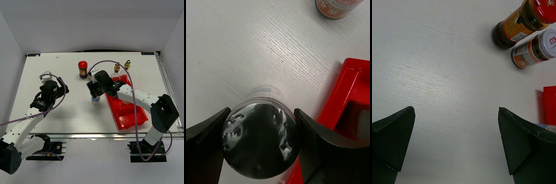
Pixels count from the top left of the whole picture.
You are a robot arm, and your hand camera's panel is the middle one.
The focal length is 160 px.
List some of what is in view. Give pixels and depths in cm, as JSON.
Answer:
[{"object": "silver-topped shaker", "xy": [260, 141], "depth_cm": 9.9}, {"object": "long red bin", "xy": [364, 92], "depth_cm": 26.3}]

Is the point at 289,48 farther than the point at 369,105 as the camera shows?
Yes

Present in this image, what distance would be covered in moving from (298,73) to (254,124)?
0.176 m

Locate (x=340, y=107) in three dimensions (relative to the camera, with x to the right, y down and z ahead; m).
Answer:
(0.088, 0.021, 0.222)

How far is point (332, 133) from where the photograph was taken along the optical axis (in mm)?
88

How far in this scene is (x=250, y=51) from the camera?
0.254m

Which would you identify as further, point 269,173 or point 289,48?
point 289,48

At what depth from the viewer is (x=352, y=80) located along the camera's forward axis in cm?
22.0

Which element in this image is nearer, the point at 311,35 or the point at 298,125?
the point at 298,125

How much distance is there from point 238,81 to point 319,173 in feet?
0.686

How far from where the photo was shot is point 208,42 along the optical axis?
250 millimetres

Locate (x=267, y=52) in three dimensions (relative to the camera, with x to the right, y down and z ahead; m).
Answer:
(-0.017, -0.065, 0.255)

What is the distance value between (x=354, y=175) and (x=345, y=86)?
189mm

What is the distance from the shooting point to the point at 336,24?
0.255 meters

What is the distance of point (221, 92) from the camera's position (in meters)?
0.258

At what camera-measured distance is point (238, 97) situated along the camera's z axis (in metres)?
0.260

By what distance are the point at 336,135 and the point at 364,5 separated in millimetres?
255

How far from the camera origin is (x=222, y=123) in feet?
0.392
